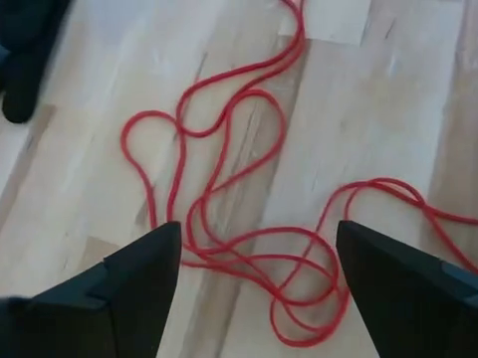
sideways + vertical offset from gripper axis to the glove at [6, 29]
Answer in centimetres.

Left 15.0 centimetres and up 7.7 centimetres

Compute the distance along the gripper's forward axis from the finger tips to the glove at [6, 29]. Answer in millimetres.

119 millimetres

